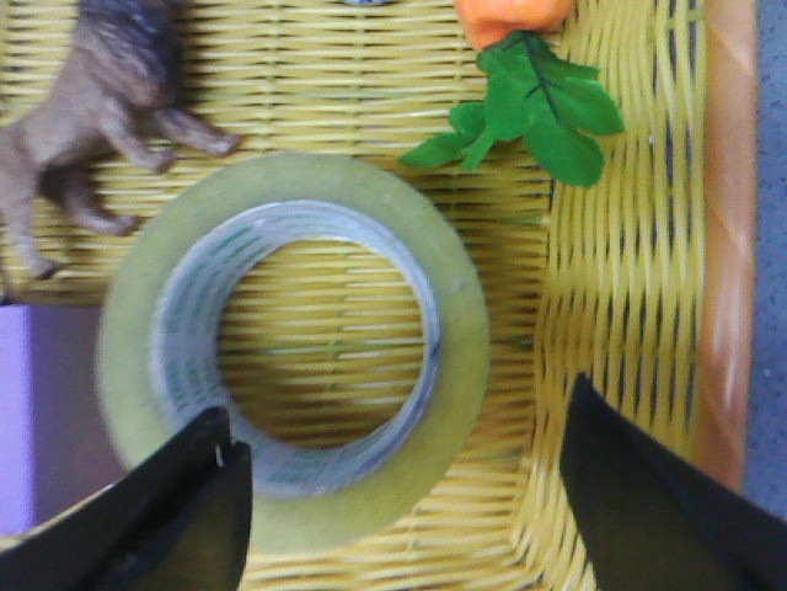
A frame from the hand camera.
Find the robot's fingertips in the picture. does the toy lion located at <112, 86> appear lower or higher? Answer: Higher
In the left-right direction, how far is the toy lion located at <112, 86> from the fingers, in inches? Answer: Left by 3.9 inches
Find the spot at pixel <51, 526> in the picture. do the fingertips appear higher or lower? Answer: Higher
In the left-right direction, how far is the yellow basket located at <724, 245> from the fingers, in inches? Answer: Right by 3.4 inches
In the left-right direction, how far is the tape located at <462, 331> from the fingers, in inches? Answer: Right by 0.7 inches
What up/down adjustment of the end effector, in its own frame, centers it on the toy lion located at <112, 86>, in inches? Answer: Up by 2.3 inches
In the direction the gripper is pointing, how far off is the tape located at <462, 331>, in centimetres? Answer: 6.2 centimetres
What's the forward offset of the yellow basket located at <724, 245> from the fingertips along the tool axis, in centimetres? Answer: 5.9 centimetres
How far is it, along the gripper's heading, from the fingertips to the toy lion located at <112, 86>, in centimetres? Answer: 12.2 centimetres
